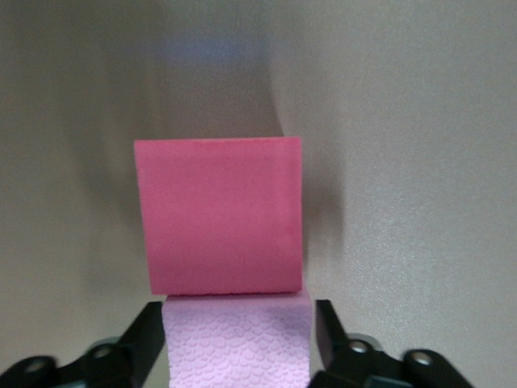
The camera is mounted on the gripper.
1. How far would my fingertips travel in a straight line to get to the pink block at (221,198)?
Around 7.7 centimetres to the pink block at (221,198).
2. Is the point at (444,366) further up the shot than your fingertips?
No.
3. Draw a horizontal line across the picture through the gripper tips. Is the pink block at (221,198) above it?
Yes.
